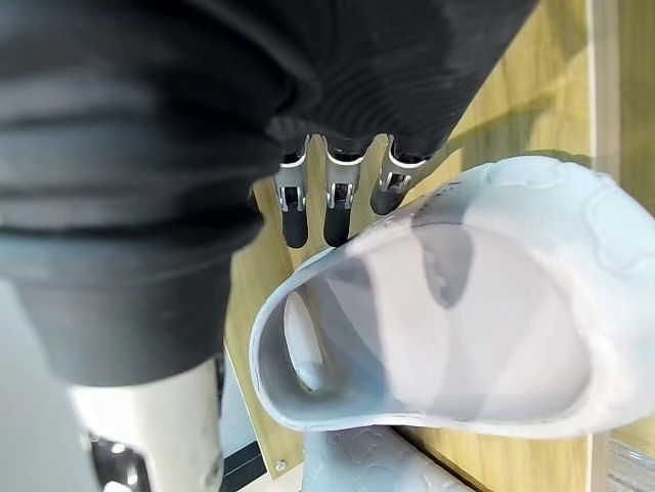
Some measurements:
Q1. How far is the point at x=252, y=203 from me, looking through this camera? Round it.
A1. 7 cm

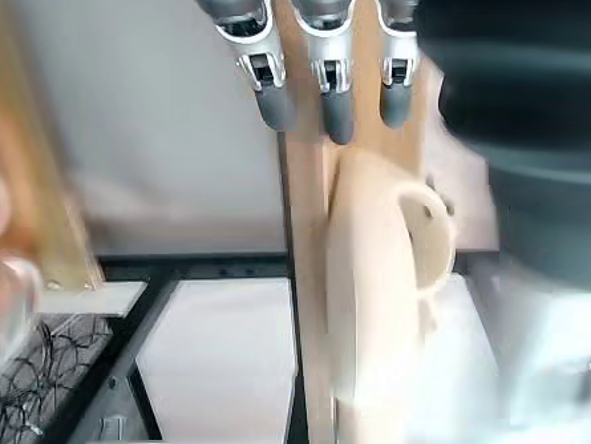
Q2. How far is the point at x=541, y=194 from me, looking through this camera? Round it.
A2. 6 cm

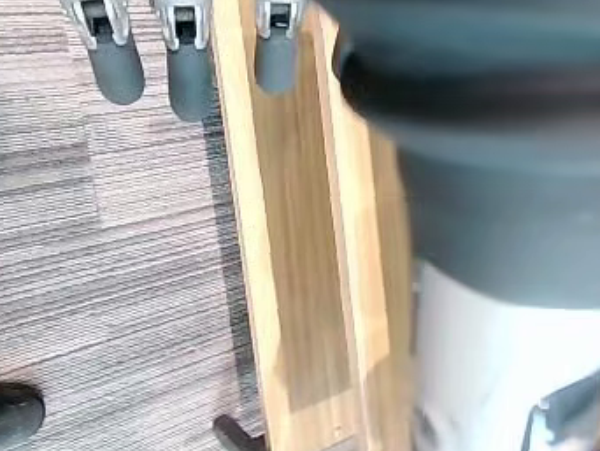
Q3. How far is the point at x=500, y=436 from me, looking through this camera? Round it.
A3. 7 cm

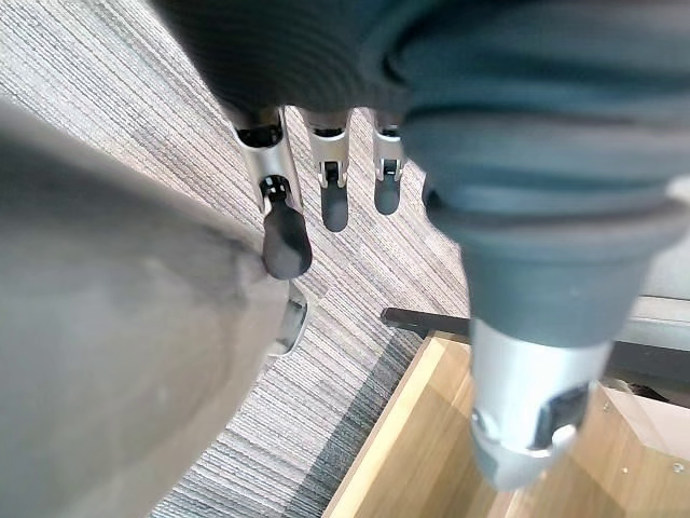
Q4. How far is the point at x=286, y=188 from me, looking through this camera? Round it.
A4. 11 cm

